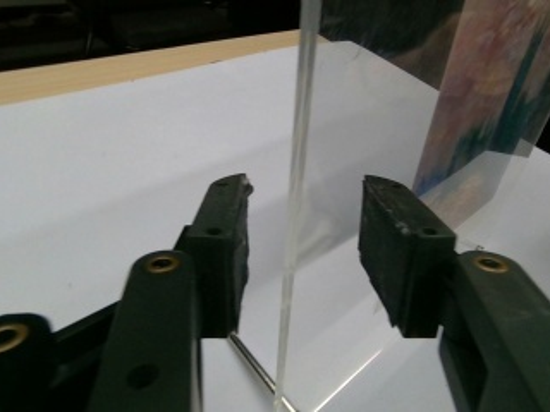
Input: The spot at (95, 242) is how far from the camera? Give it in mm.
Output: 275
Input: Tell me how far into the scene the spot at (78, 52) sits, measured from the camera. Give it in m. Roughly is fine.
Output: 1.63
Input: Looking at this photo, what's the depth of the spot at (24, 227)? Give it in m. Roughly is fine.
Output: 0.27
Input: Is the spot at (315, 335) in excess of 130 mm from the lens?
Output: yep
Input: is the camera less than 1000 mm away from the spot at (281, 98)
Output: yep
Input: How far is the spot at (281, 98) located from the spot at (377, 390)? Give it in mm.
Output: 346
